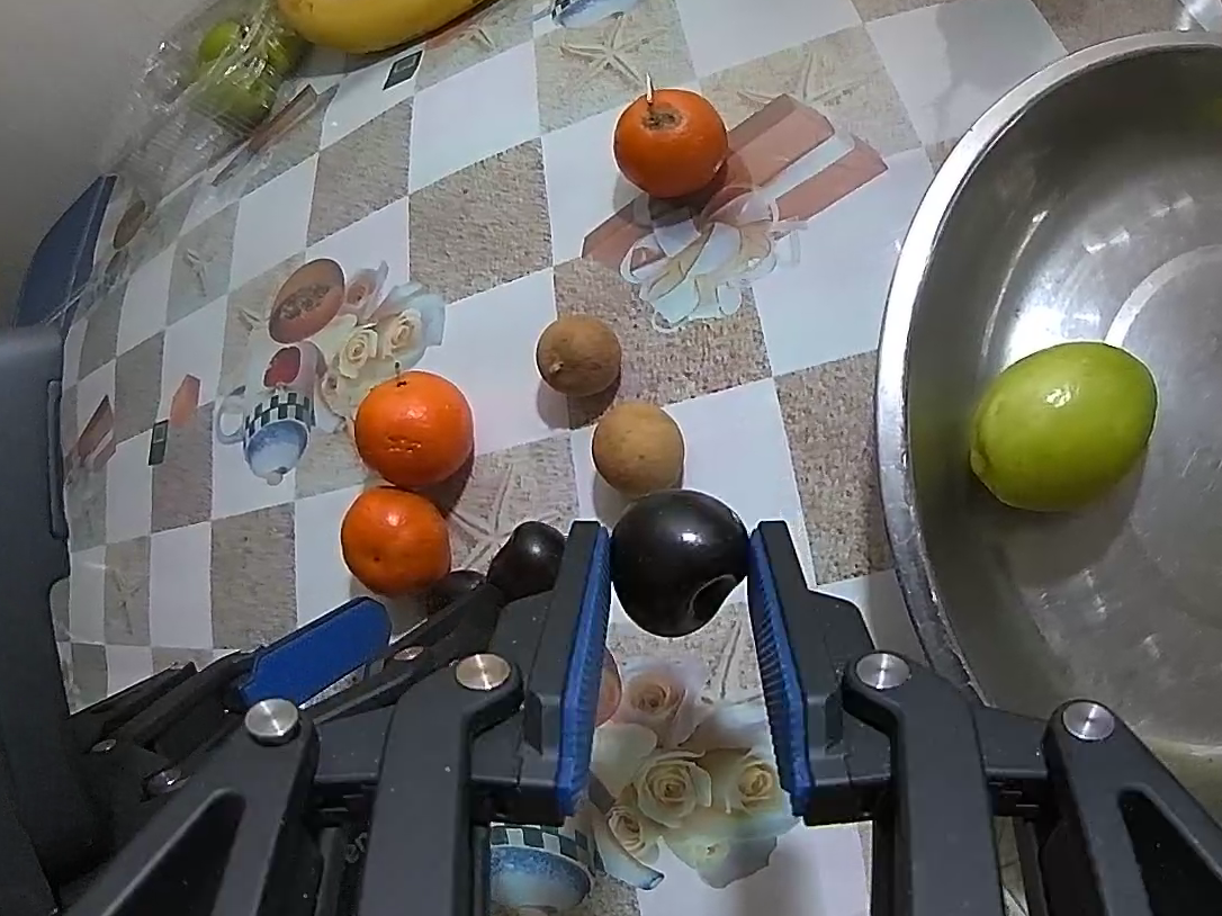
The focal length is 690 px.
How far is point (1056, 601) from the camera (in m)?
0.149
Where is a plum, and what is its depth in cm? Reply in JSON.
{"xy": [674, 572], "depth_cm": 11.3}
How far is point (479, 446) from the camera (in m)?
0.224
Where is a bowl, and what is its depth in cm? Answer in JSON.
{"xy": [1180, 48], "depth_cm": 14.9}
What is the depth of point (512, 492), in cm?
21.4
